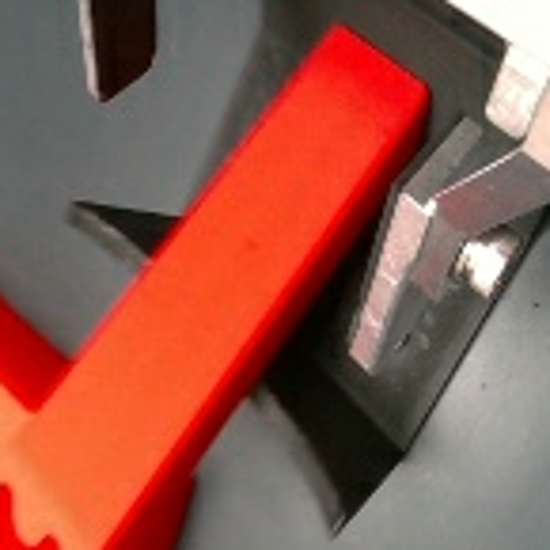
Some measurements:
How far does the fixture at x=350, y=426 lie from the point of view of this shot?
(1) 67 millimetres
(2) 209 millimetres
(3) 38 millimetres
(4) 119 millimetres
(2) 209 millimetres
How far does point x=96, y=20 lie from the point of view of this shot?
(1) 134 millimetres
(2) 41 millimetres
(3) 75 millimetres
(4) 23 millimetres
(1) 134 millimetres
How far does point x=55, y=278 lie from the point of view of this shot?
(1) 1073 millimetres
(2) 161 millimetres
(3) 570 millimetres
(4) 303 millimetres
(4) 303 millimetres
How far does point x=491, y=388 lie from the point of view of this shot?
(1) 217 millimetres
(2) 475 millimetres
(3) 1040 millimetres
(1) 217 millimetres
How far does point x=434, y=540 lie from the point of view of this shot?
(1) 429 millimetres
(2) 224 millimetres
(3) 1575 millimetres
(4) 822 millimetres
(2) 224 millimetres
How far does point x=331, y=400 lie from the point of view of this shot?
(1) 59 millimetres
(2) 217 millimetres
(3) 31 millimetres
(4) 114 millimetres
(2) 217 millimetres
